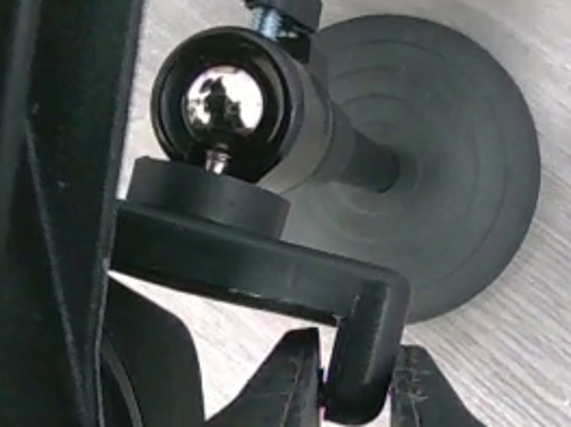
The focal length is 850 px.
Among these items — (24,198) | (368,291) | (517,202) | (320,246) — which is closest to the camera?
(24,198)

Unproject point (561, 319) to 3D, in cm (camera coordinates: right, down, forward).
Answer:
(10.0, 3.9, 30.0)

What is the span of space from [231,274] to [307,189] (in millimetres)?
192

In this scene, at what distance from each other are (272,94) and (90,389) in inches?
2.59

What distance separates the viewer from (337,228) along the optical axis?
1.034 ft

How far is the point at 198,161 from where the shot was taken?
0.473ft

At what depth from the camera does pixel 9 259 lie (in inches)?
3.44

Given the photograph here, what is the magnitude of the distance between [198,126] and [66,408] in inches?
2.57

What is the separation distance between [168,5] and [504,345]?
0.18 metres

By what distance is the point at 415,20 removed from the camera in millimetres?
309

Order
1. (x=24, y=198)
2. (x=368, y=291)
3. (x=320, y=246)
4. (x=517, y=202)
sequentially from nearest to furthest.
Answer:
(x=24, y=198) < (x=368, y=291) < (x=517, y=202) < (x=320, y=246)

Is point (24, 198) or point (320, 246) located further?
point (320, 246)

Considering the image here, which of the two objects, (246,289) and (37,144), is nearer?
(37,144)

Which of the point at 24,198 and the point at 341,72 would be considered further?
the point at 341,72

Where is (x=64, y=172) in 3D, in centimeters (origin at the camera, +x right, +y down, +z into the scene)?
(-2.4, -0.4, 9.7)

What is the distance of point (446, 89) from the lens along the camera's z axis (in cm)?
30.2

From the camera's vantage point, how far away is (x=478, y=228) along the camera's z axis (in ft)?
0.98

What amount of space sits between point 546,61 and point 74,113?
0.24 m

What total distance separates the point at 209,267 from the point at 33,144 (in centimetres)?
4.1

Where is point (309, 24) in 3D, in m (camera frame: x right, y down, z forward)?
(0.005, -0.034, 0.156)

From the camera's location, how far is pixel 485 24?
30.6cm

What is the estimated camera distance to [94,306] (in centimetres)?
9.7

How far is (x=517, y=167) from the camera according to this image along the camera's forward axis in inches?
11.64
